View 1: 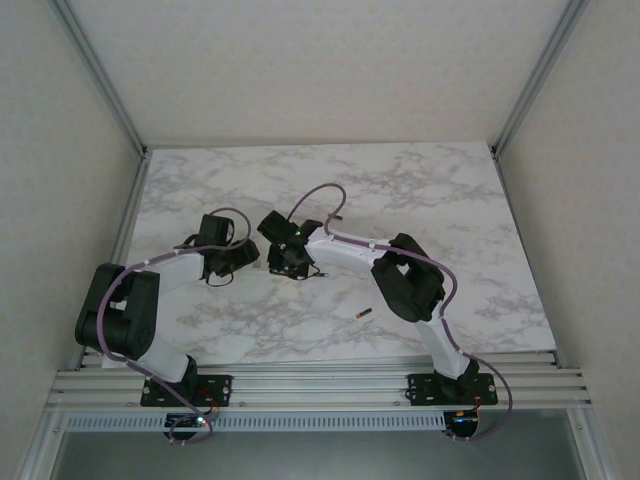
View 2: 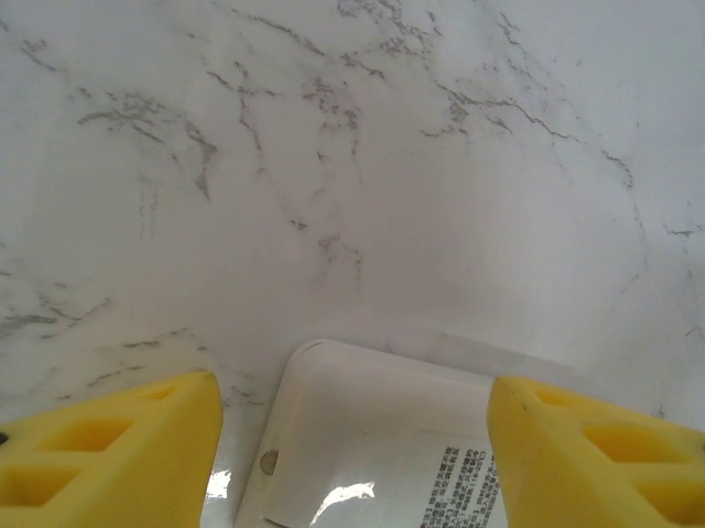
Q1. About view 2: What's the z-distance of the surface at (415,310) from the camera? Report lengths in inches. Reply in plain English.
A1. I'd say 4.4 inches.

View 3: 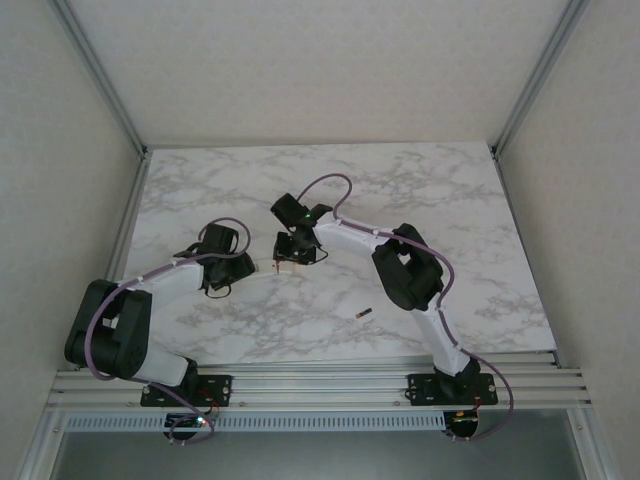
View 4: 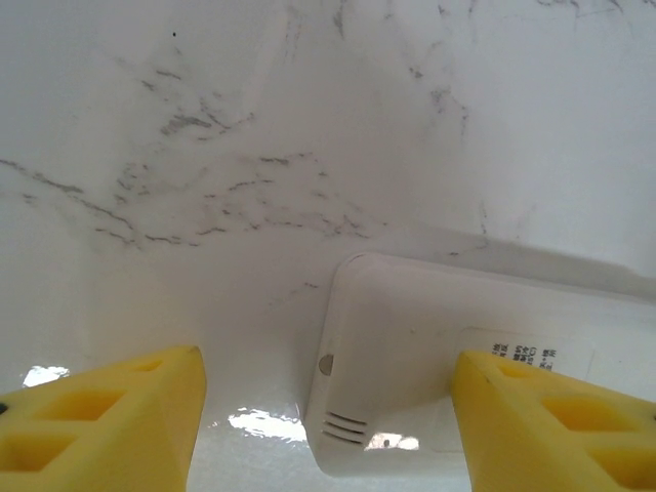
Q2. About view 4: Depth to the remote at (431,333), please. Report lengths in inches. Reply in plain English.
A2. 3.5 inches.

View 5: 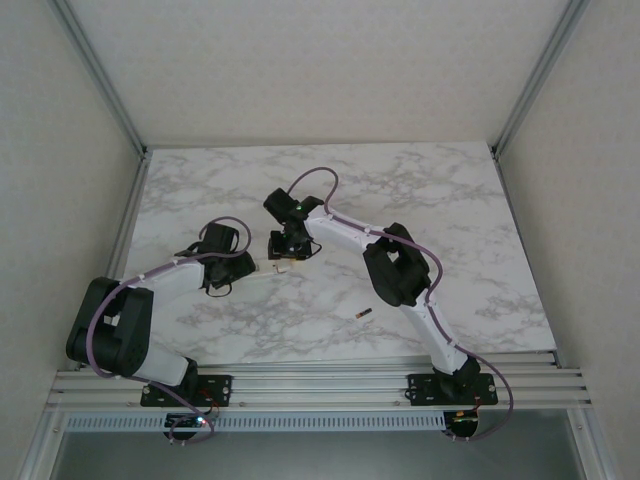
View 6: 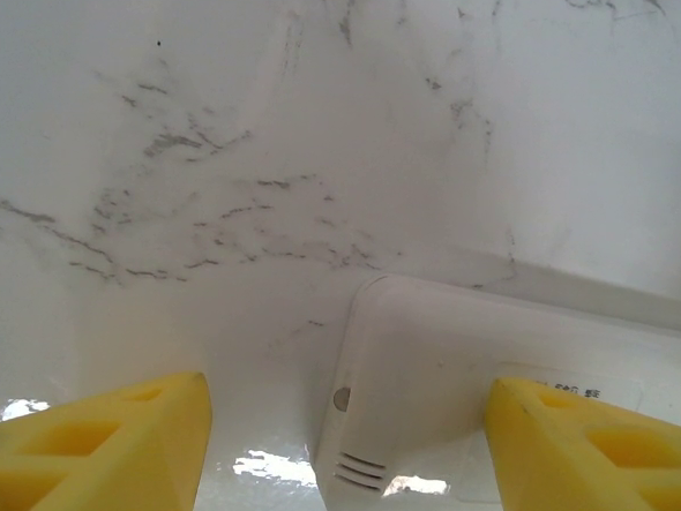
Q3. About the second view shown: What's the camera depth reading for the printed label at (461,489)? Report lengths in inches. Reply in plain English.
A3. Roughly 4.0 inches.

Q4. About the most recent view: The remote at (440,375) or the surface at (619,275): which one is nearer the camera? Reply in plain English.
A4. The remote at (440,375) is nearer.

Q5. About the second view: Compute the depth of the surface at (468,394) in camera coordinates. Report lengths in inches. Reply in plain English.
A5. Roughly 4.0 inches.

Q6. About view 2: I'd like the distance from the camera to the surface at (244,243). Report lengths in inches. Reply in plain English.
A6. I'd estimate 3.6 inches.

